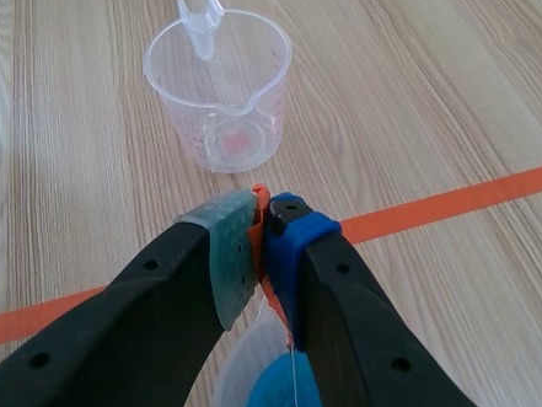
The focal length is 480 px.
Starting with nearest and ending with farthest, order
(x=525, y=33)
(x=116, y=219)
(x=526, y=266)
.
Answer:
1. (x=526, y=266)
2. (x=116, y=219)
3. (x=525, y=33)

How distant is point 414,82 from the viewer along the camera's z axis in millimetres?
398

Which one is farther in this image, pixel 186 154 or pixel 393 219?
pixel 186 154

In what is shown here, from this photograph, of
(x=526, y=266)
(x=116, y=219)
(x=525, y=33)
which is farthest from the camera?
(x=525, y=33)

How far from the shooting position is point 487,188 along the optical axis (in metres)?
0.340

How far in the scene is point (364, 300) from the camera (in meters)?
0.079

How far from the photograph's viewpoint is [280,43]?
31.5cm

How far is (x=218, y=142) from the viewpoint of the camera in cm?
32.1

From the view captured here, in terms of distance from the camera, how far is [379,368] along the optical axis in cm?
6.4

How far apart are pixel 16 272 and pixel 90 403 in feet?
0.996

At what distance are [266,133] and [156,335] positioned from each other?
0.830ft

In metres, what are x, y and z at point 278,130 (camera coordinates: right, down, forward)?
(0.006, -0.052, 0.344)

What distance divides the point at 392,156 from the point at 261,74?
0.116 metres

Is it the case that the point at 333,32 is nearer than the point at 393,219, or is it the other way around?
the point at 393,219

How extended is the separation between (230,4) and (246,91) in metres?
0.142

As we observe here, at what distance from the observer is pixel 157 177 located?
0.367 m

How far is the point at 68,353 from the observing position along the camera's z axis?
0.068 metres

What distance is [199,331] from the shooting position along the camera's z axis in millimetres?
103

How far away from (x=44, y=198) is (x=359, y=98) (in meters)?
0.254

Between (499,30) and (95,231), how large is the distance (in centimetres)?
38.7

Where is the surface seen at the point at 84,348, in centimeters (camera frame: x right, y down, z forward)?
(-2.6, 2.0, 6.9)

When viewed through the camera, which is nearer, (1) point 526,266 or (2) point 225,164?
(1) point 526,266

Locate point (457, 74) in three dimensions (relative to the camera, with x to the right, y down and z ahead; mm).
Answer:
(160, -111, 400)
